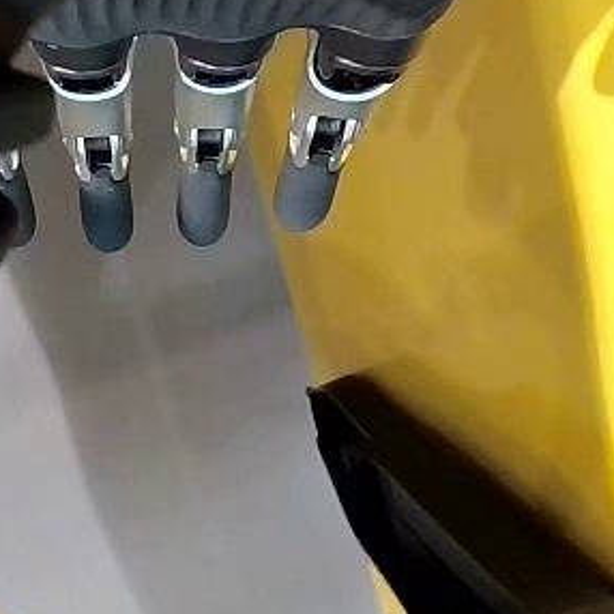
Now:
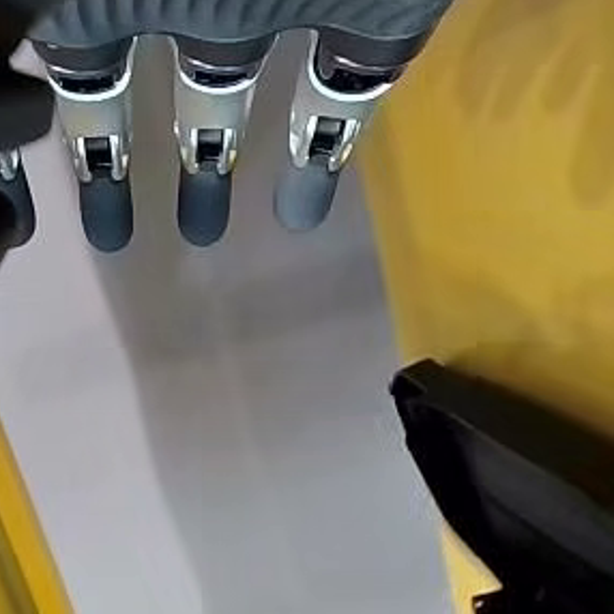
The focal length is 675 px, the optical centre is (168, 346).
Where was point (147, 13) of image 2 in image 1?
on the gripper
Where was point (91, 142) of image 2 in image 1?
on the gripper
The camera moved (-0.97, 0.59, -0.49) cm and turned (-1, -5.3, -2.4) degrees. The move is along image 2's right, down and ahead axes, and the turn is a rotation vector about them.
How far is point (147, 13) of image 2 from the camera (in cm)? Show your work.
In image 1: it moves with the camera, so can't triangulate
Depth ≈ 8.5 cm
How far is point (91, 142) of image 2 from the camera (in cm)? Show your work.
In image 1: it moves with the camera, so can't triangulate
Depth ≈ 16.4 cm
